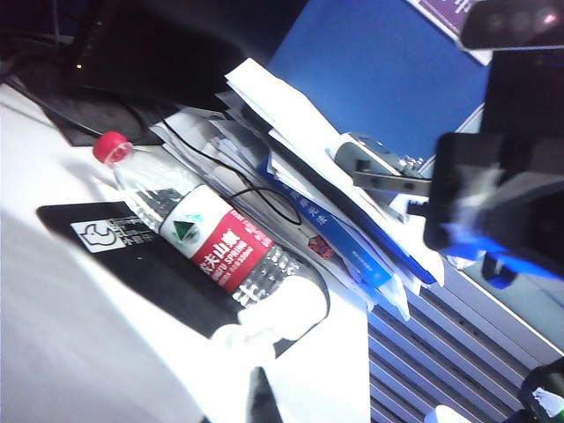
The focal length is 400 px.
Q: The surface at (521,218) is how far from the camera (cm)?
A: It's about 15.4cm away.
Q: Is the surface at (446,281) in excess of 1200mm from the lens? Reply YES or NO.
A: NO.
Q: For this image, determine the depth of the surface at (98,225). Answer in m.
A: That's 0.343m.
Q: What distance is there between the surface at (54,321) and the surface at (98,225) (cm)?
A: Around 10.7cm.
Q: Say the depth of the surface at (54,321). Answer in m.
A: I'd say 0.254m.
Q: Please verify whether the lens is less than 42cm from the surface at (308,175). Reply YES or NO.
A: NO.
